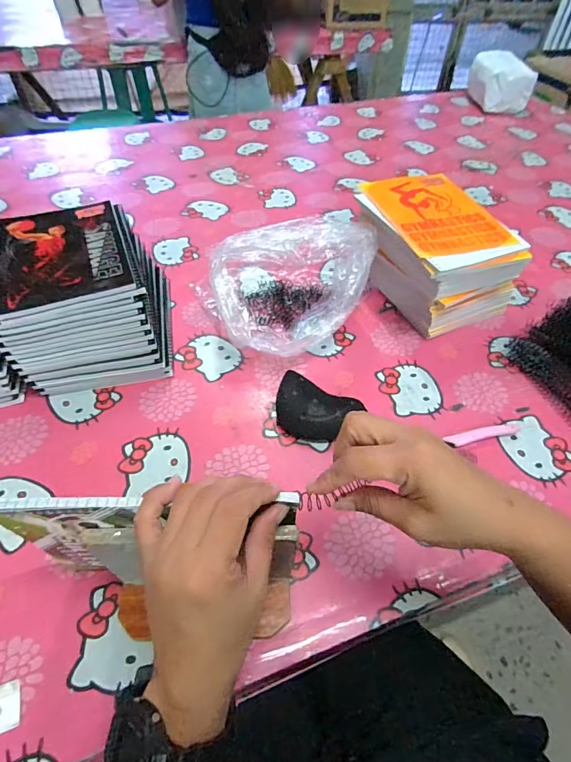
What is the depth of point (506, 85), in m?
1.072
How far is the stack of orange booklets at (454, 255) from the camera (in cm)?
59.3
